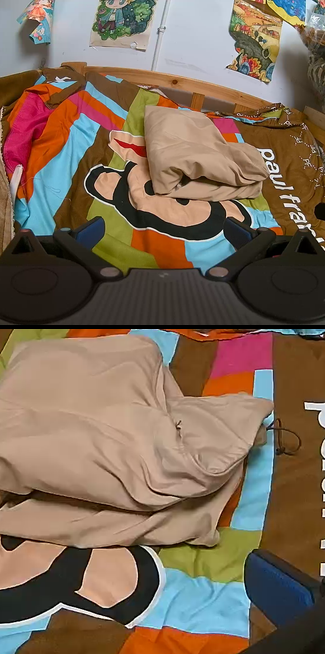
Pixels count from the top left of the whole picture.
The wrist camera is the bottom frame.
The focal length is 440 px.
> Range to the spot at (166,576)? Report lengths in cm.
34.4 centimetres or so.
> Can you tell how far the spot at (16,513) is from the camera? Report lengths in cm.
Close to 38.1 centimetres.
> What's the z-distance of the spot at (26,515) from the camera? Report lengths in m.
Roughly 0.380 metres.
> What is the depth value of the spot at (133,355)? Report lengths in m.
Maybe 0.482 metres.
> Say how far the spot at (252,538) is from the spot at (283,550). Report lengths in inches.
Around 1.2 inches, point to point.
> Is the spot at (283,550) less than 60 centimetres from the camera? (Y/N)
Y
